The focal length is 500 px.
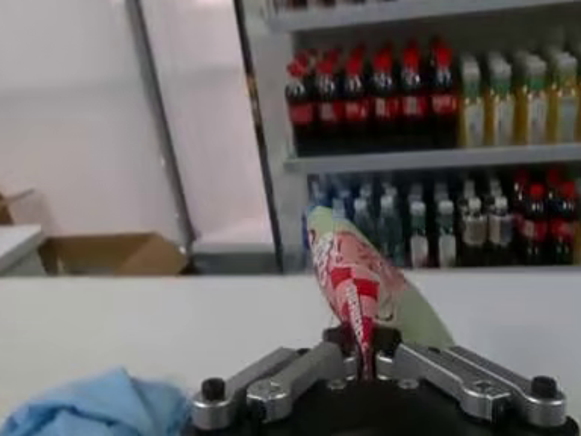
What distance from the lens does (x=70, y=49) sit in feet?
6.542

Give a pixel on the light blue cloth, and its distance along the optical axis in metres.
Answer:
[76,433], 0.364 metres

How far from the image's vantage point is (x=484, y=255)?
4.302 feet

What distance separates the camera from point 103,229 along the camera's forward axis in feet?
7.623

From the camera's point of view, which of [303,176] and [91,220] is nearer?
[303,176]

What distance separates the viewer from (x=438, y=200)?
1.326 meters

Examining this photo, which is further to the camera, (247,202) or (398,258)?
(247,202)

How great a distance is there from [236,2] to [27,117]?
4.691 feet

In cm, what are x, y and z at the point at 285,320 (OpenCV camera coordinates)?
(-0.5, 11.4, 56.3)

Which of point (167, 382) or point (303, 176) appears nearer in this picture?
point (167, 382)

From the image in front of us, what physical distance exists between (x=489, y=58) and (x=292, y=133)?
21.78 inches

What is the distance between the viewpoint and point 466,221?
1.278m

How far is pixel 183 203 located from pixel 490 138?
52.52 inches

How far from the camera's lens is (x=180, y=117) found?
6.518ft

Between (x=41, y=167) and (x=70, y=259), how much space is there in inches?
17.24

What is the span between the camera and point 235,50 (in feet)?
5.944

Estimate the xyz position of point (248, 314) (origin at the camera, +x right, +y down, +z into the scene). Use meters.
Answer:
(-0.047, 0.110, 0.583)

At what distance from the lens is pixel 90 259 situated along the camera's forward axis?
7.756 feet
